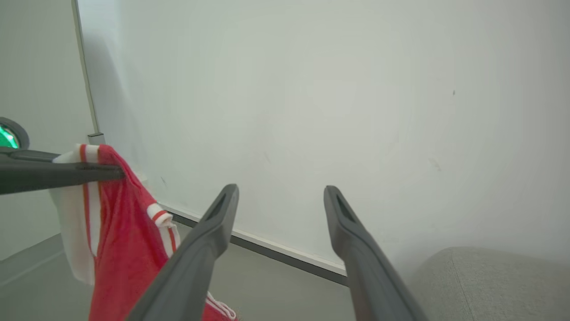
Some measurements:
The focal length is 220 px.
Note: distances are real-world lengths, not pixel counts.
Tell me how far it is between the spot at pixel (x=498, y=99) and the spot at pixel (x=283, y=233).
The distance is about 63.6 centimeters.
Give me the range from the camera to the spot at pixel (x=490, y=182).
45.5 centimeters or so.
Answer this for the image: the spot at pixel (x=283, y=233) closer to the camera than the spot at pixel (x=498, y=99)?
no
Tell me how far into the scene the spot at pixel (x=78, y=47) sits, measured from the camera.
Looks like 64.0 centimeters.
Range to the spot at pixel (x=514, y=157)?
Looks like 42.4 centimeters.
Depth reading at the spot at pixel (x=258, y=213)?
I'd say 74.7 centimeters.
Work out how far the spot at pixel (x=274, y=301) is from the camera's viewpoint.
Estimated at 63.2 centimeters.
